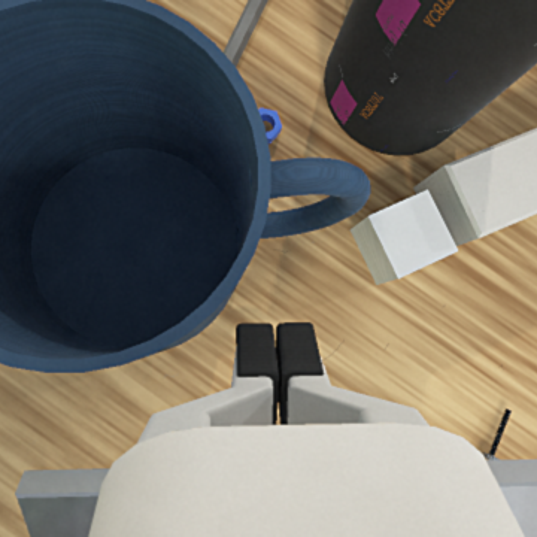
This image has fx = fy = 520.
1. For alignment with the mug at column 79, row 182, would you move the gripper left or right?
Left
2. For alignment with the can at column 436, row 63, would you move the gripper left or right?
Right
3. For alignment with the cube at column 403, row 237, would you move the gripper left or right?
Right
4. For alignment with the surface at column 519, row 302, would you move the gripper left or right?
Right
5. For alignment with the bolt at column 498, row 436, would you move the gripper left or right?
Right
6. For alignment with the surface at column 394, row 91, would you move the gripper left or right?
Right
